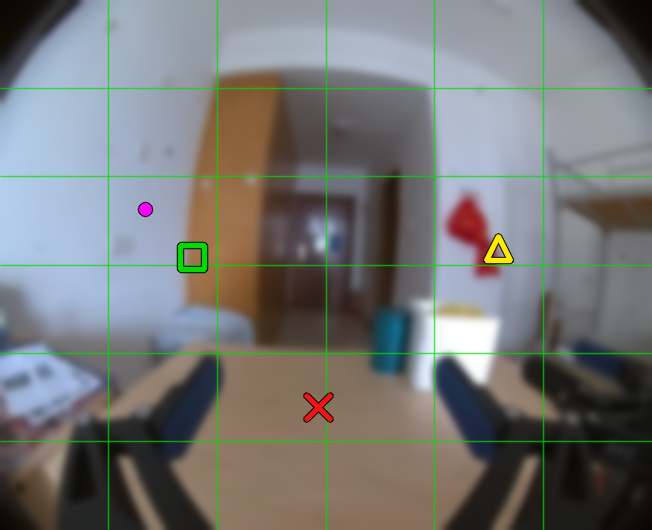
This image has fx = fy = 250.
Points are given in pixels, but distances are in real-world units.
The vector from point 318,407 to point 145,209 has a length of 4.5 feet.
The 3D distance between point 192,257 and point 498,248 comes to 7.9 feet.
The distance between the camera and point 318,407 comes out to 1.3 feet.
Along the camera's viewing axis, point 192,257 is 5.5 feet out.
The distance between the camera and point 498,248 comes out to 5.5 feet.
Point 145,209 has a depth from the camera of 3.6 feet.
